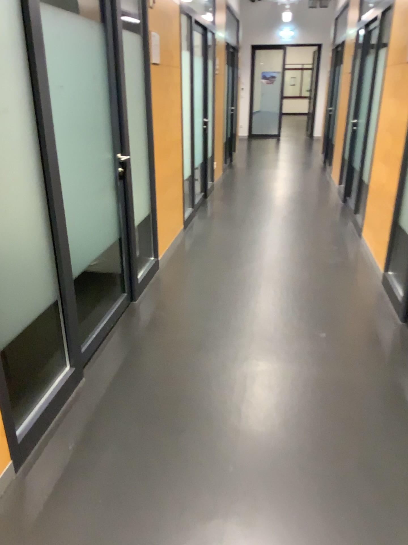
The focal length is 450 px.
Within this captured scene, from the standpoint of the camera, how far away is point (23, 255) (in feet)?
5.90

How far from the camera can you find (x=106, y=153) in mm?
2619

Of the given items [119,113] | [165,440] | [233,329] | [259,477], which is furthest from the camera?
[233,329]

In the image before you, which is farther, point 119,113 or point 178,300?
point 178,300

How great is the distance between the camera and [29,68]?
1731mm

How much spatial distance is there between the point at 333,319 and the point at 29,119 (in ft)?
7.04

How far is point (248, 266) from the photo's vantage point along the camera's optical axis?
3812mm

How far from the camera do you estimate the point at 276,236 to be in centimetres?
456

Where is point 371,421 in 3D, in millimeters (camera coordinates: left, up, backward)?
(-776, -711, -2059)

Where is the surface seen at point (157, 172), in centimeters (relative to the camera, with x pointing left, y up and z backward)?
(36, 74, -351)

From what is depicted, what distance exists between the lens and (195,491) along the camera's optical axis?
5.60ft

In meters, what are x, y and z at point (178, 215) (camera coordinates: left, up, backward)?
(0.23, 0.47, -4.12)

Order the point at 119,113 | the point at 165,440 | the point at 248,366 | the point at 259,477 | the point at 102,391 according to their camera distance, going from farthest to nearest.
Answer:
the point at 119,113
the point at 248,366
the point at 102,391
the point at 165,440
the point at 259,477

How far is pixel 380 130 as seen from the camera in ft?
12.5

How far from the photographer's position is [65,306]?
2.16 m

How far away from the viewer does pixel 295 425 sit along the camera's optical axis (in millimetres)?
2029

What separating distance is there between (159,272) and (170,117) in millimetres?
1243

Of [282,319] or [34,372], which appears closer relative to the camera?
[34,372]

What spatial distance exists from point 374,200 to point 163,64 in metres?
2.11

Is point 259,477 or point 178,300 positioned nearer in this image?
point 259,477

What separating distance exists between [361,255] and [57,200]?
2948 millimetres

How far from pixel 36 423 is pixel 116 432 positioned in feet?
1.13

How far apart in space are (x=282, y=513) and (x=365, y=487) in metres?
0.35
